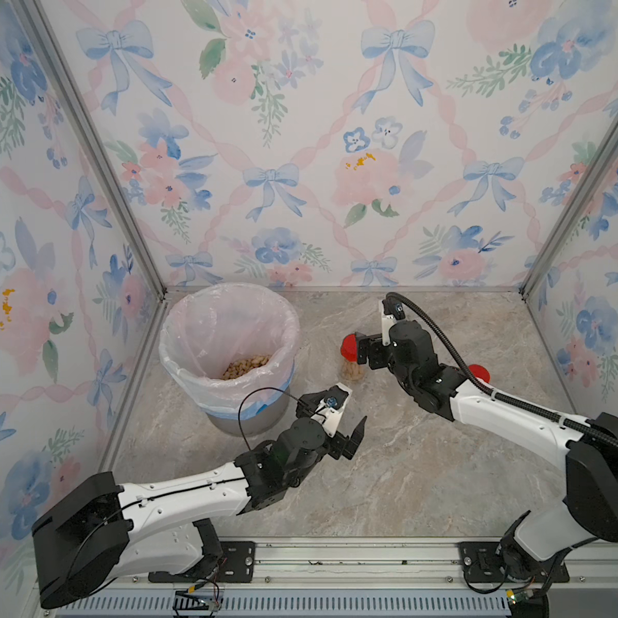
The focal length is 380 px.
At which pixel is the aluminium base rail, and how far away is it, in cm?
(324, 578), 74.8 cm
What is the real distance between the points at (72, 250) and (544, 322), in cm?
129.7
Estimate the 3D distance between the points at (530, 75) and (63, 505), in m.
1.109
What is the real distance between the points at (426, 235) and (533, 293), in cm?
43.4
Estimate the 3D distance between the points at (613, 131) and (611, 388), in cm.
59.0
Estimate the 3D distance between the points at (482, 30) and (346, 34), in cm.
26.6
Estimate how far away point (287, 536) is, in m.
0.797
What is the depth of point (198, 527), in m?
0.662
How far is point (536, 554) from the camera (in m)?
0.624
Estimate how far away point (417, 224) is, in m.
1.089
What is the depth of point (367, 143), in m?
0.919
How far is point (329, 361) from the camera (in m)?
1.066
